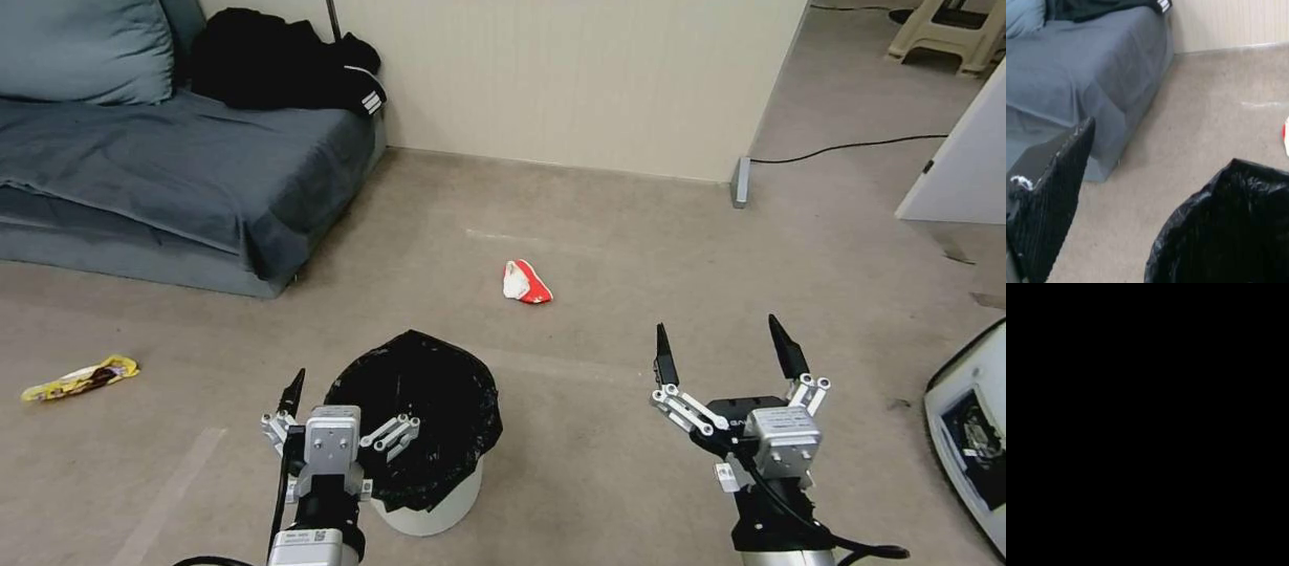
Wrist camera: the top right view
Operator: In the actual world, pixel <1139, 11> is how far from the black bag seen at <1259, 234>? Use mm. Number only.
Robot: 814
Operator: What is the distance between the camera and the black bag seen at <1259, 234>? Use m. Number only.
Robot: 0.371
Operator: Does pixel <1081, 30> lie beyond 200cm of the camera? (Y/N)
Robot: N
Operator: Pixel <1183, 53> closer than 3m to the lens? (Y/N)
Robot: Y
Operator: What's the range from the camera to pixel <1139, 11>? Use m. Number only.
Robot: 1.006
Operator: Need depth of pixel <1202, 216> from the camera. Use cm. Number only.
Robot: 36.1
